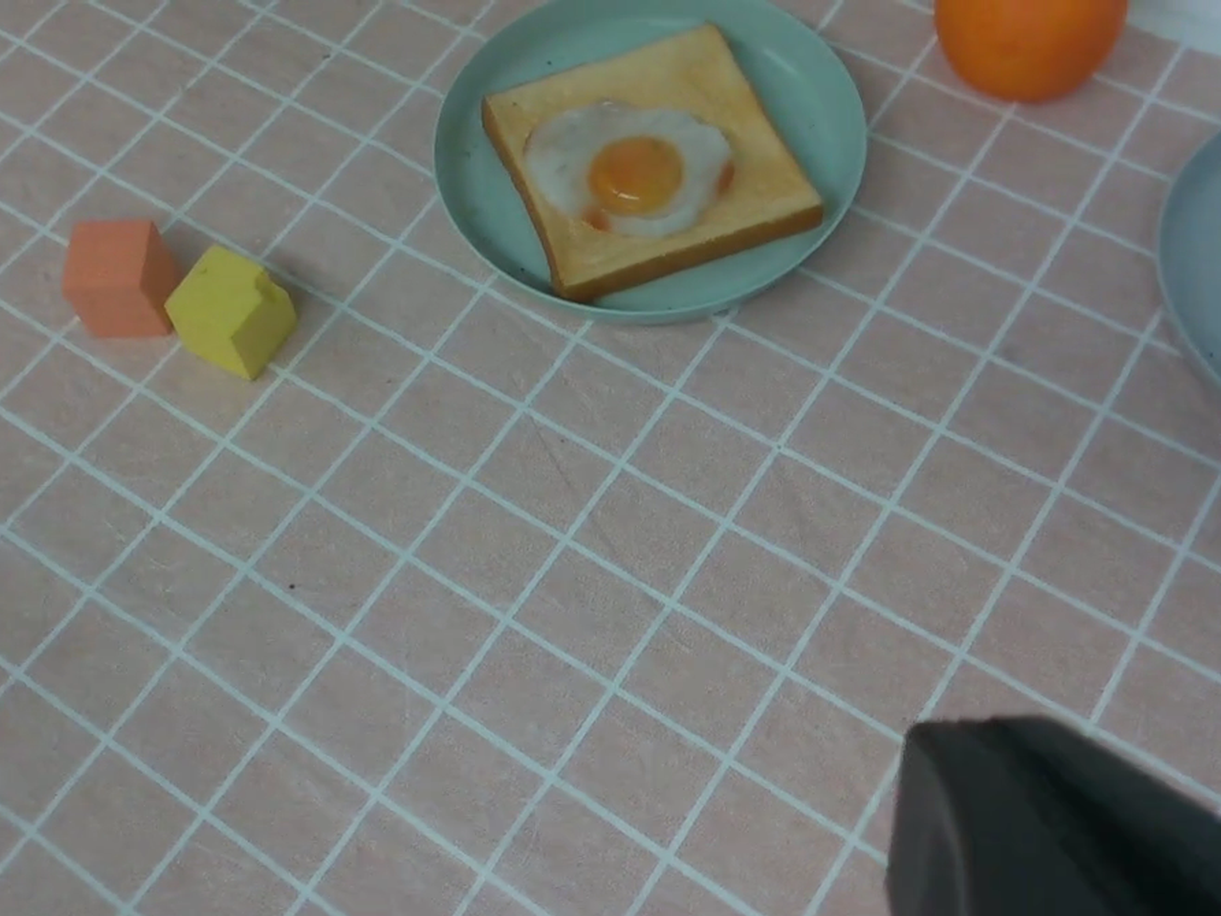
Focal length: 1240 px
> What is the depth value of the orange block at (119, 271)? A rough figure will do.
Close to 52 cm.
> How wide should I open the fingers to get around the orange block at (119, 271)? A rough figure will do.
Approximately 5 cm.
